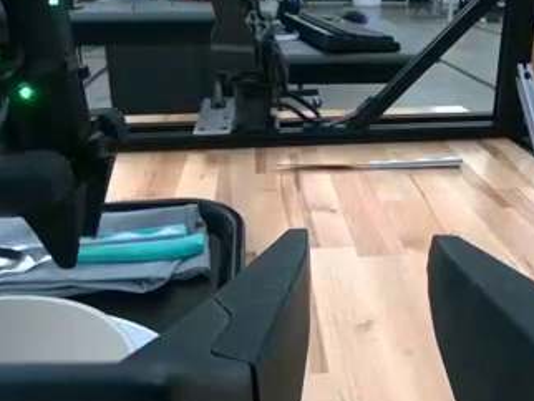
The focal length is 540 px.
**How far does the TCP still need to travel forward to reach the level of the white bowl at [12, 328]?
1: 0.135 m 2: 0.246 m**
1

**What is the lateral distance, with direction, from the gripper tips to the white bowl at [12, 328]?
1: 0.173 m to the left 2: 0.173 m to the right**
1

**How much do I need to move up or down, in my own frame, to center the gripper on the white bowl at [12, 328]?
1: 0.124 m down 2: 0.124 m up**
1

